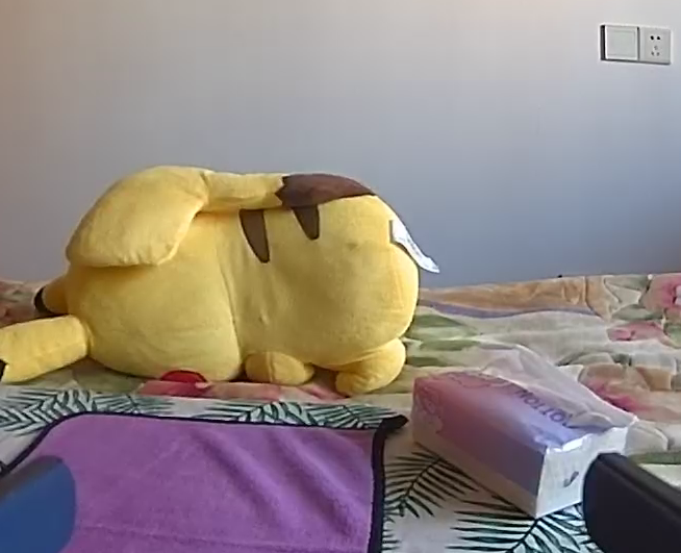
Query: What's farther from the viewpoint: the surface at x=208, y=60 or the surface at x=374, y=221?
a. the surface at x=374, y=221
b. the surface at x=208, y=60
Result: b.
Query: Could you estimate how far the surface at x=156, y=139 is from the camera?
a. 107.4 centimetres
b. 181.4 centimetres
Result: b.
Query: Compute the depth of the surface at x=602, y=437 in camera coordinates.
a. 50.5 centimetres
b. 147.9 centimetres
c. 103.4 centimetres
d. 72.3 centimetres
Result: a.
Query: the surface at x=59, y=451 or the surface at x=294, y=183 nearer to camera
a. the surface at x=294, y=183
b. the surface at x=59, y=451
Result: b.
Query: What's the distance to the surface at x=598, y=443 from the camera position?
a. 50.3 centimetres
b. 26.9 centimetres
Result: a.
Query: Estimate the true distance between the surface at x=374, y=221 and the surface at x=598, y=443.
a. 72.9 centimetres
b. 36.7 centimetres
c. 18.5 centimetres
d. 9.3 centimetres
Result: b.
